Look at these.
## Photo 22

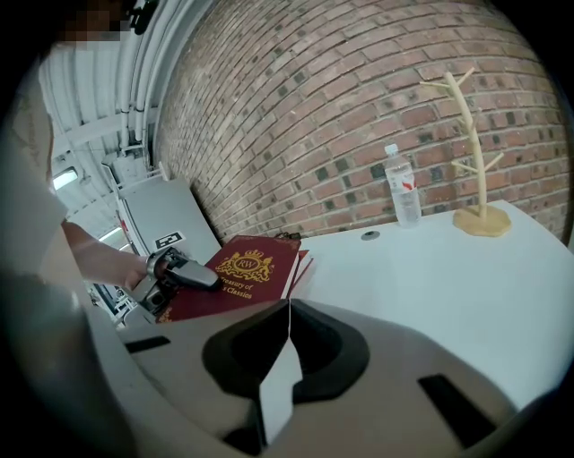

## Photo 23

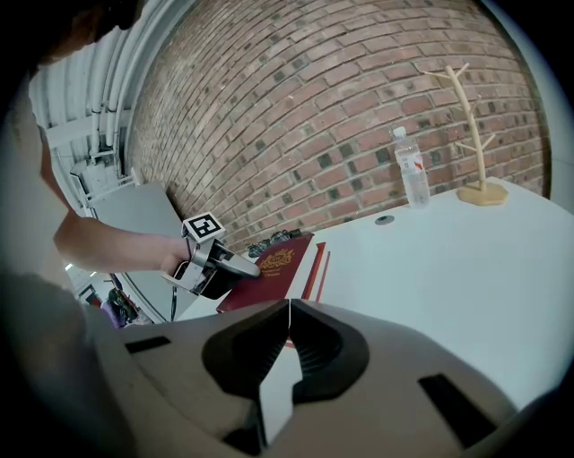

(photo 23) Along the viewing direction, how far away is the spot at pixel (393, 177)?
35.5 cm.
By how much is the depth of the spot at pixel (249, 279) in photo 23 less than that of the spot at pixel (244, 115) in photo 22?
21.9 cm.
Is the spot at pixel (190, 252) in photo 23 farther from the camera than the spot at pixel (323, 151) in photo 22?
No.
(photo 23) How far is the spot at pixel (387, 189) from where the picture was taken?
38.0 cm.
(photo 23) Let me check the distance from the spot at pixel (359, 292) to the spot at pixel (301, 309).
17.4 cm.
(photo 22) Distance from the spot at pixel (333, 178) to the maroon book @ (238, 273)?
42.5 cm.
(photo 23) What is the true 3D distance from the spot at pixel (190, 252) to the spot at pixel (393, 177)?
57.2 cm.
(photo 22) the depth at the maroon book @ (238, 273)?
19.2 cm.
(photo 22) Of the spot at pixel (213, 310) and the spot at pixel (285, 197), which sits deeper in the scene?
The spot at pixel (285, 197).
